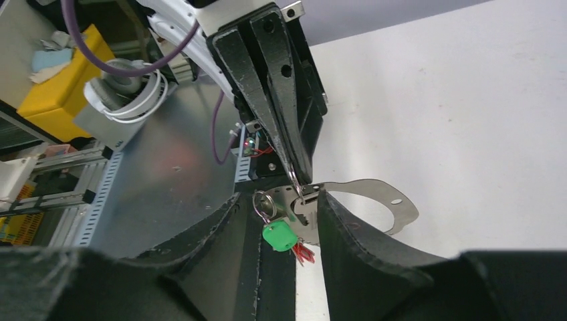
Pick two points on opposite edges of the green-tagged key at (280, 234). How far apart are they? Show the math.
Actual size ≈ 2.2 cm
Edges: (270, 244), (289, 226)
Size in pixels = √((289 − 270)² + (244 − 226)²) = 26 px
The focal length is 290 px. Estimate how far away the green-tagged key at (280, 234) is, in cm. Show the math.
Depth = focal length × actual size / size in pixels = 290 × 2.2 / 26 = 24.5 cm
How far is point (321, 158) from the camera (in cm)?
53.5
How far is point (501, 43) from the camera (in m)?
0.538
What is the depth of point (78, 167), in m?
0.773
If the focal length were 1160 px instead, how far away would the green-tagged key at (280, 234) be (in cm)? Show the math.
Depth = focal length × actual size / size in pixels = 1160 × 2.2 / 26 = 98.2 cm
